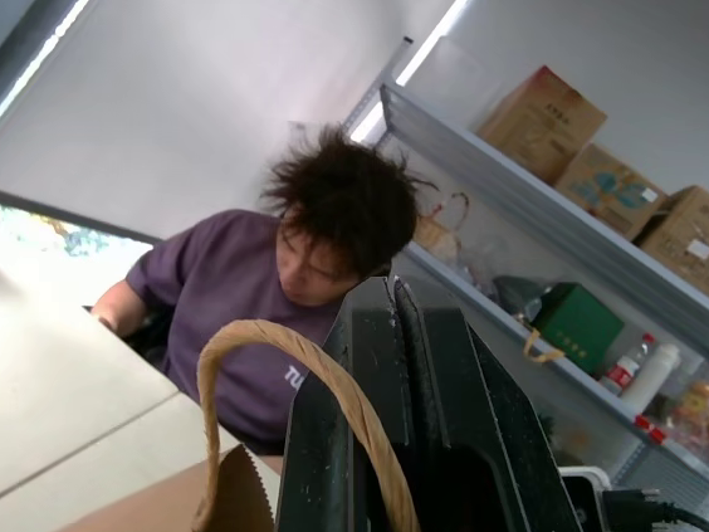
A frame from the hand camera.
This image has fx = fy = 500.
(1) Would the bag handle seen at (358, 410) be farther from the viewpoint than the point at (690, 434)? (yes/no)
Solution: no
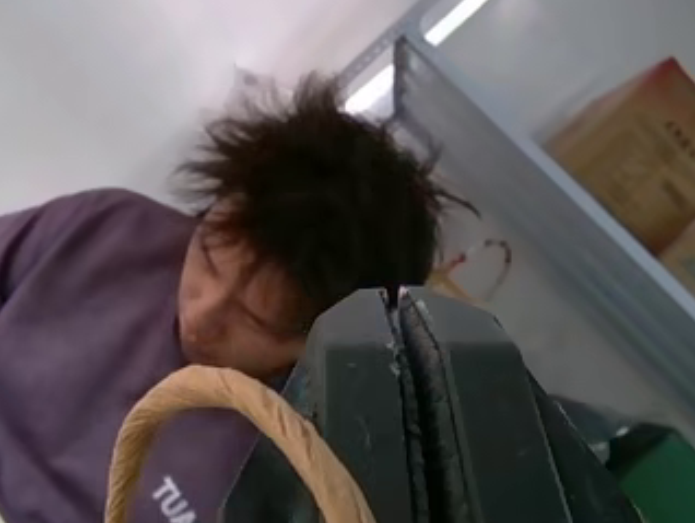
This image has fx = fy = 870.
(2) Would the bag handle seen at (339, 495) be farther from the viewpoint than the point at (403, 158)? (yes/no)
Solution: no
